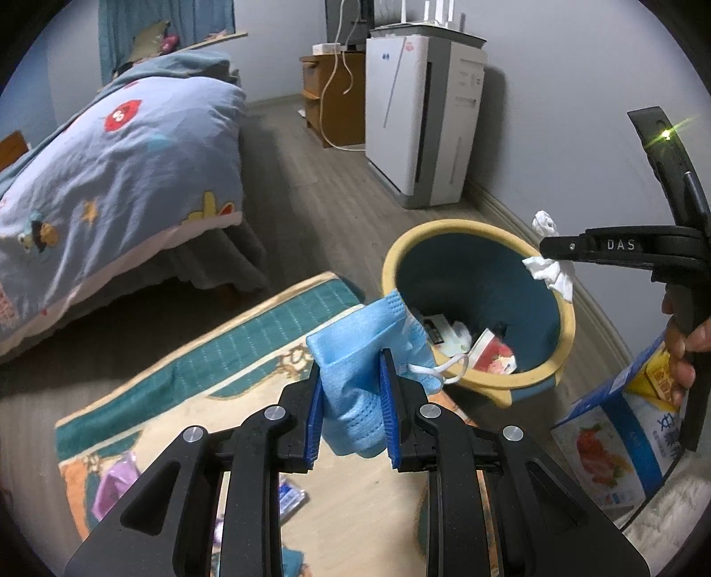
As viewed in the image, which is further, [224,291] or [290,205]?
[290,205]

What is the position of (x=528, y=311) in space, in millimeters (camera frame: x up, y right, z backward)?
(-29, 270, -368)

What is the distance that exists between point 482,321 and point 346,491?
0.388 m

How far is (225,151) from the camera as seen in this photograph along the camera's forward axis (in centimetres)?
30.9

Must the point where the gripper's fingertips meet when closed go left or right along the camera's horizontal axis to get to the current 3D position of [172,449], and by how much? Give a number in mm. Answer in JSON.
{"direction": "left", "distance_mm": 48}

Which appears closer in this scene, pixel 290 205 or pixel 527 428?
pixel 527 428

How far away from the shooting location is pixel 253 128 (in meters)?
1.618

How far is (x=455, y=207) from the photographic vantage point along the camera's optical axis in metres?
0.882

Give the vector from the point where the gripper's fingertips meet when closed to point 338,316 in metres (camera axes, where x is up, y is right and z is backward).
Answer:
(0.009, -0.019, -0.175)

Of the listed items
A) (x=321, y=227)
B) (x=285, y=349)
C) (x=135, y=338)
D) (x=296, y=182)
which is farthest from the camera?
(x=296, y=182)

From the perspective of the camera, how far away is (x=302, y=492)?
187 mm

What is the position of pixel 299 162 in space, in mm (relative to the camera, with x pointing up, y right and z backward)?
(598, -258, -1128)

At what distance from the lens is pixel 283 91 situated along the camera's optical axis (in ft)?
7.136

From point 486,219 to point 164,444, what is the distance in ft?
3.292

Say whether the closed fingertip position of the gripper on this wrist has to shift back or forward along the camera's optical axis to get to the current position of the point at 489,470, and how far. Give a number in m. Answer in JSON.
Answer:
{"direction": "back", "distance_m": 0.071}

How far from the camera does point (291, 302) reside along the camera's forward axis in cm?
32.0

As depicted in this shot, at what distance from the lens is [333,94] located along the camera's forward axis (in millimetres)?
1007

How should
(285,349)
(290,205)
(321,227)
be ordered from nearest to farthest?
(285,349) < (321,227) < (290,205)

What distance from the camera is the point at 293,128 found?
1524 mm

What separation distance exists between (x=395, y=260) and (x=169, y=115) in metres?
0.381

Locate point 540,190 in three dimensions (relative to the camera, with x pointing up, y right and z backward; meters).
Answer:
(0.291, 0.523, -0.607)

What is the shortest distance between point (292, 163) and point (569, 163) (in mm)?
1091

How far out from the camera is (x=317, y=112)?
112.2 cm

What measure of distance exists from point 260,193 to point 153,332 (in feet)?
2.108

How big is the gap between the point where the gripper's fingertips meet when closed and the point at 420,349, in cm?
3.8

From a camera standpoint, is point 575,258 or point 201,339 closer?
point 575,258

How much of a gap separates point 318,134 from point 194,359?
4.506 ft
